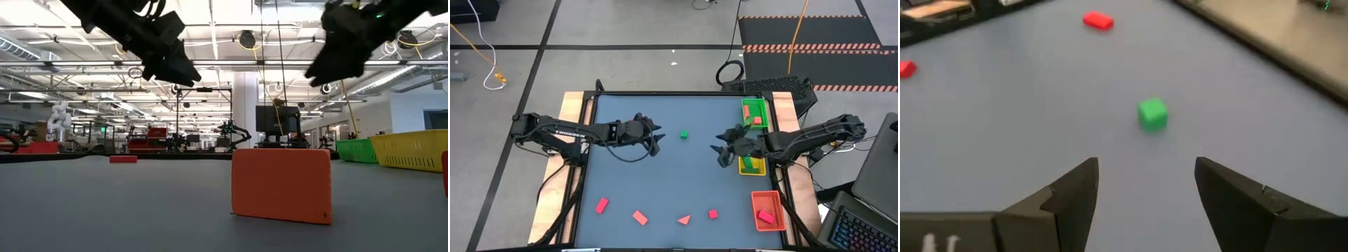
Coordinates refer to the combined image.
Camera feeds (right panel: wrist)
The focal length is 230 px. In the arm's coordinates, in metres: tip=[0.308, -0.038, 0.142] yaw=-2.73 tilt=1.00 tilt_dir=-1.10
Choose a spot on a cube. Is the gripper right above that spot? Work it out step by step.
Cube: pixel (1153, 114)
Going straight down, the gripper lands at: (1149, 233)
Gap right in the image ≈ 0.013 m
Gap up in the image ≈ 0.135 m
Image right, in the arm's axes = (cos(yaw), sin(yaw)) = (cos(-2.73), sin(-2.73)) = (-0.916, -0.400)
Image up, in the arm's axes = (-sin(yaw), cos(yaw)) = (0.400, -0.916)
Move = gap right × image right + gap up × image up = 0.013 × (-0.916, -0.400) + 0.135 × (0.400, -0.916) = (0.042, -0.129) m
Target = tip + move = (0.308, -0.038) + (0.042, -0.129) = (0.350, -0.167) m
Length of the move = √(0.042² + (-0.129)²) = 0.136 m
Lined up (within 0.02 m)? 0.136 ≥ 0.02, so no
